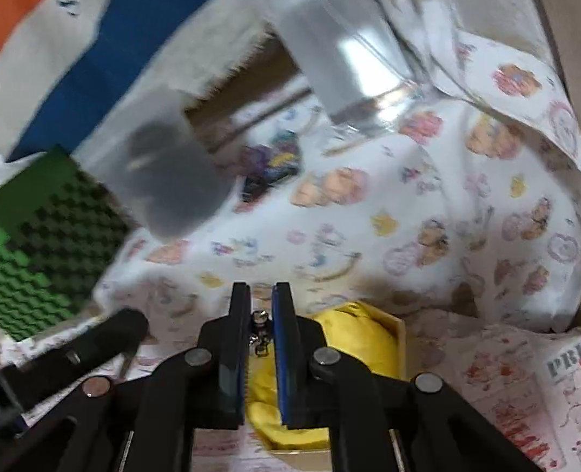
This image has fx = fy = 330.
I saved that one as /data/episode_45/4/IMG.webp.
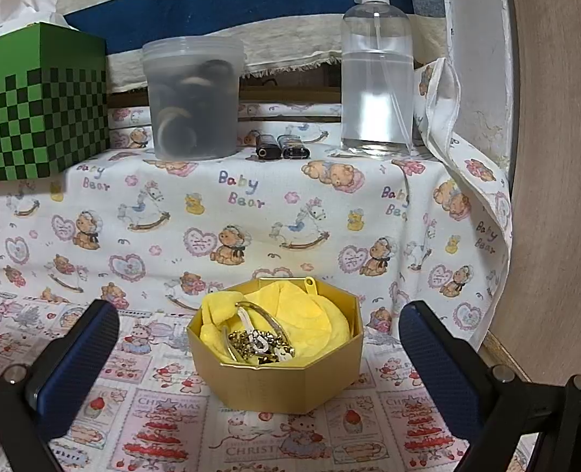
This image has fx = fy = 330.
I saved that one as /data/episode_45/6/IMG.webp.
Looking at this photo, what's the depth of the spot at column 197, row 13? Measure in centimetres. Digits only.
28.6
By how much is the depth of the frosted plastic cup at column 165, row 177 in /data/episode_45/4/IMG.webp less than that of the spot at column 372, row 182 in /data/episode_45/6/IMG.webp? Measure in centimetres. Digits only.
3.6
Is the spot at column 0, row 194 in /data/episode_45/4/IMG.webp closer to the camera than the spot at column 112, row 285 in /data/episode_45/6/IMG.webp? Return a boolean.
True
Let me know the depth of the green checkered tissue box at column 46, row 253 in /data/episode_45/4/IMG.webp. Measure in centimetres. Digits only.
23.3
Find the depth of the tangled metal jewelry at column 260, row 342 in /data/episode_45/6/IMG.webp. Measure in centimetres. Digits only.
23.3
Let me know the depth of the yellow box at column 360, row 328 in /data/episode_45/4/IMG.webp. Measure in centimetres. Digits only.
23.3
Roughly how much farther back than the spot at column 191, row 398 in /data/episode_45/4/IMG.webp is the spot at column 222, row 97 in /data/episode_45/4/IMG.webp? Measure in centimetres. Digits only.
25.2
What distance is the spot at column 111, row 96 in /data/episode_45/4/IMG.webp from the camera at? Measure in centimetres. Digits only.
26.5
